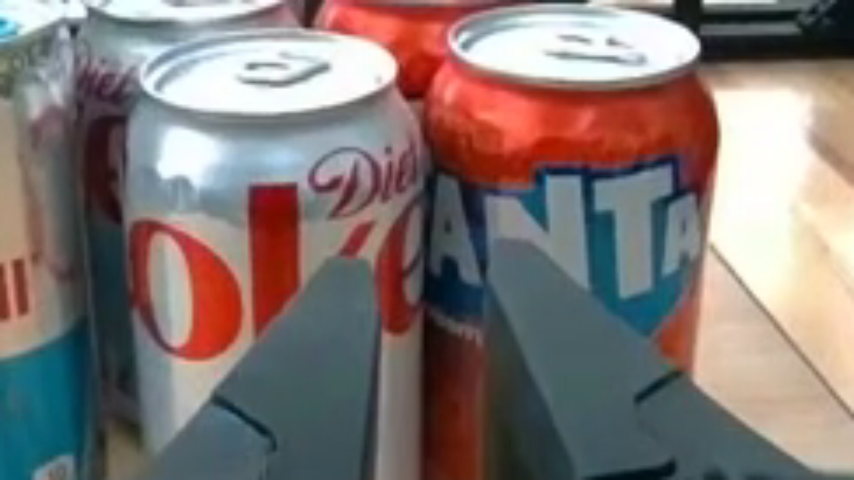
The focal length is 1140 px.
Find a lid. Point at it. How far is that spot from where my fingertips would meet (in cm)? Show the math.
Where the fingertips would meet: pixel (381, 313), depth ≈ 11.0 cm
Lid: pixel (568, 47), depth ≈ 25.0 cm
Forward = object depth − fingertip depth = 25.0 − 11.0 = 14.0 cm
Right of the fingertips ≈ 5.4 cm
Down from the fingertips ≈ -3.4 cm
Straight-line distance = √(forward² + right² + down²) = √(14.0² + 5.4² + (-3.4)²) = 15.4 cm
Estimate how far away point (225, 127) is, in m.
0.224
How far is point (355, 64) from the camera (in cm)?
24.4
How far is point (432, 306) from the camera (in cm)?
26.2
